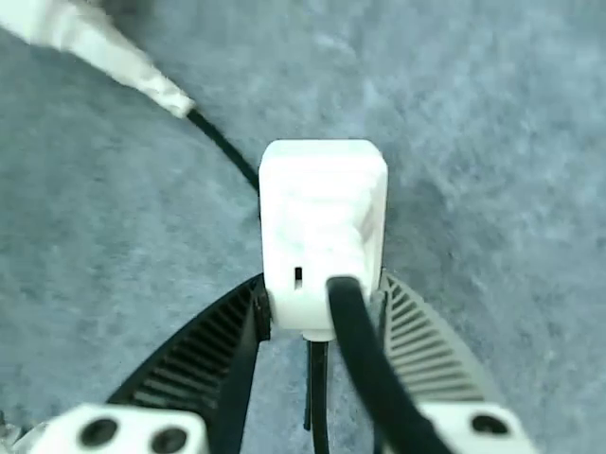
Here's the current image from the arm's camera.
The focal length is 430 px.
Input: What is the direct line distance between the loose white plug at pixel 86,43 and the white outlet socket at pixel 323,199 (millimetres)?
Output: 80
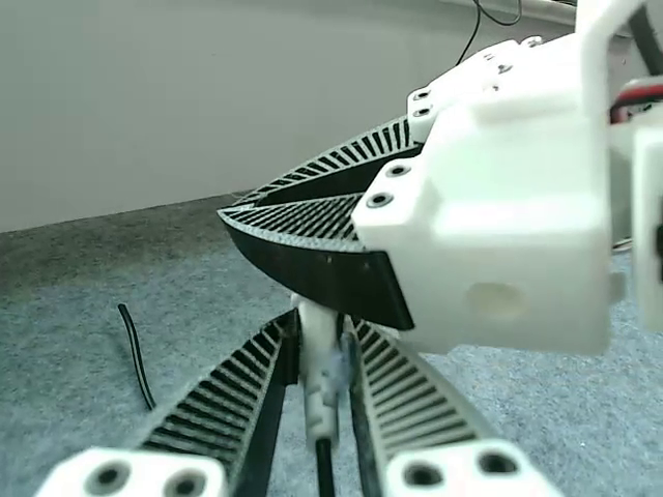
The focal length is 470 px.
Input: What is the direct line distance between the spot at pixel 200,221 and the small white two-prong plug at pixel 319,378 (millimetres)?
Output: 417
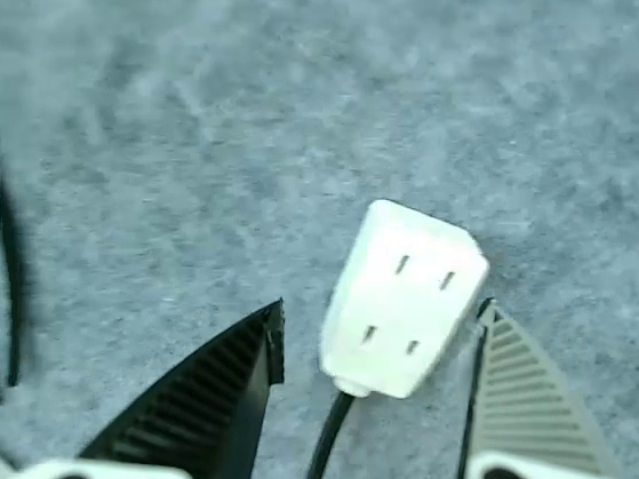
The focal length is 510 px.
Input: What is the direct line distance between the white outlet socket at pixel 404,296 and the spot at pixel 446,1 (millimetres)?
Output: 69
